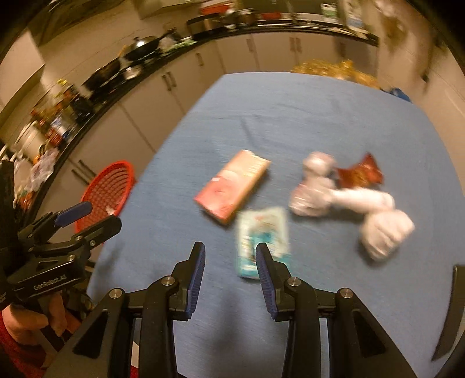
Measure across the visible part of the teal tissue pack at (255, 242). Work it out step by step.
Physical span: about 5.7 cm
Edges: (236, 244), (289, 241)
Apparent span = sqrt((289 - 236)^2 + (244 - 241)^2) = 53 px
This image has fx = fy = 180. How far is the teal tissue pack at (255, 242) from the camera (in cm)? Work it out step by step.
Distance = focal length * physical span / apparent span = 180 * 5.7 / 53 = 19.4 cm
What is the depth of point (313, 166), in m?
0.191
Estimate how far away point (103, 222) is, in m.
0.127
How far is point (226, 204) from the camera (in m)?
0.211
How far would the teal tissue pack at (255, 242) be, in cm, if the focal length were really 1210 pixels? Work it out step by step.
Distance = focal length * physical span / apparent span = 1210 * 5.7 / 53 = 130.1 cm
